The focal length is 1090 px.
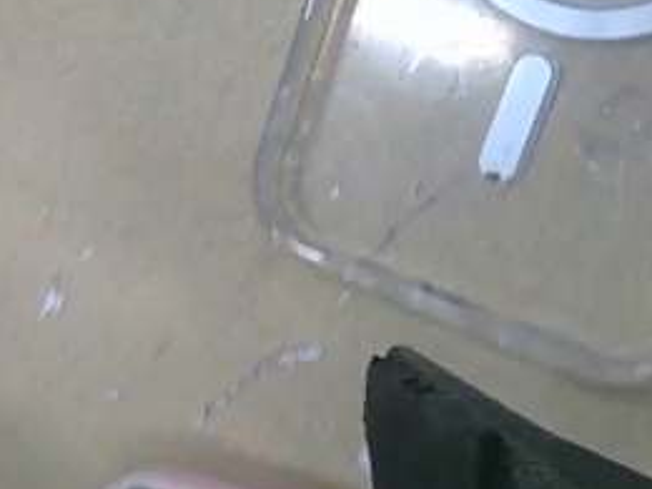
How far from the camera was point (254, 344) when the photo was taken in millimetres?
207

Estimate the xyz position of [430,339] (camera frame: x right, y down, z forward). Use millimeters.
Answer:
(17, 17, 196)

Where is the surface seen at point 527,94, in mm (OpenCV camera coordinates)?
(31, -24, 187)

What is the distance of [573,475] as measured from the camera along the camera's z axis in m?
0.10

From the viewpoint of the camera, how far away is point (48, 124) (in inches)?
8.51

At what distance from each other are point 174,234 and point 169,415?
0.04 meters

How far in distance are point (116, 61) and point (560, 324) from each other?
0.10 m

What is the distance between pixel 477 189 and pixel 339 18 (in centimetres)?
3.8

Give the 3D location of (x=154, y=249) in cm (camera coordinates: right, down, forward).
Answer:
(-3.4, 0.1, 21.1)

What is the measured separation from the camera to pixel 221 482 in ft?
0.68

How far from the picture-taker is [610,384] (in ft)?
0.62

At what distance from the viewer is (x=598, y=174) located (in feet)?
0.61

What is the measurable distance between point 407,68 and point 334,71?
0.51 inches

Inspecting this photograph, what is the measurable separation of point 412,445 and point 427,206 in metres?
0.07

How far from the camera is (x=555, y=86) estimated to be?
0.19 m

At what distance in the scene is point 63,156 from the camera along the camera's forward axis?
0.708 ft

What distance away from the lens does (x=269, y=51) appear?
0.20 metres
